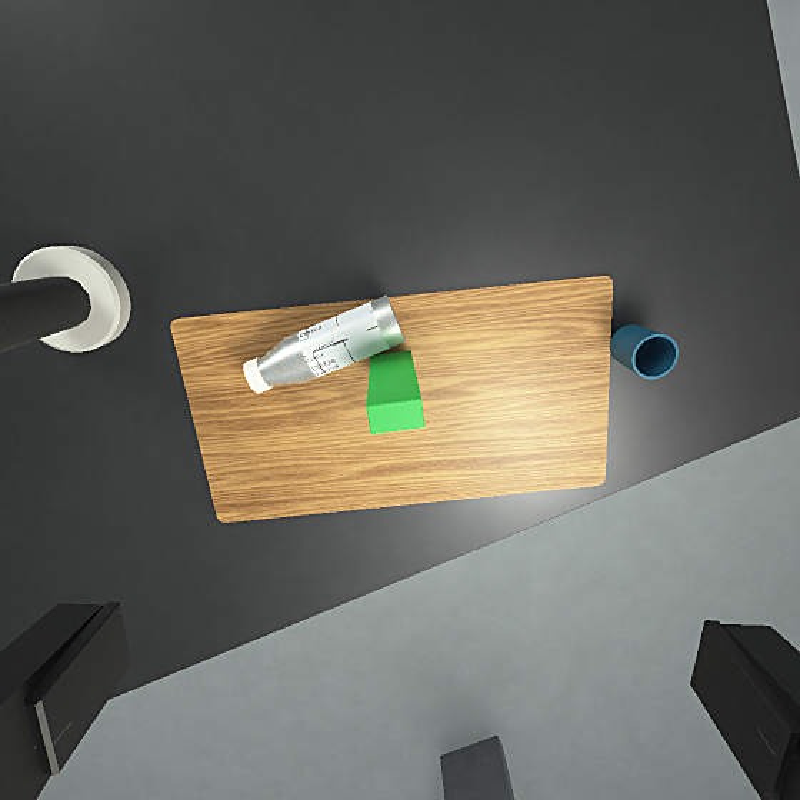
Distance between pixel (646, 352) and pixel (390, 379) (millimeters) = 256
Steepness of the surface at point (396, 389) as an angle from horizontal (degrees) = 90
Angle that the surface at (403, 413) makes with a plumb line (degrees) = 90
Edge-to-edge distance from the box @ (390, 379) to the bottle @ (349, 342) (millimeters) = 5
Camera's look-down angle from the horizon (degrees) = 71
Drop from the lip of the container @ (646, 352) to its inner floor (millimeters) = 46
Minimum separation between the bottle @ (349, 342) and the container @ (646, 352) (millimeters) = 193
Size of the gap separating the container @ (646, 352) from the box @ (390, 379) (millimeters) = 186
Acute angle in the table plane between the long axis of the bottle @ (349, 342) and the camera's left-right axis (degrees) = 22
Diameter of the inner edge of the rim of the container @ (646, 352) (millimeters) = 35
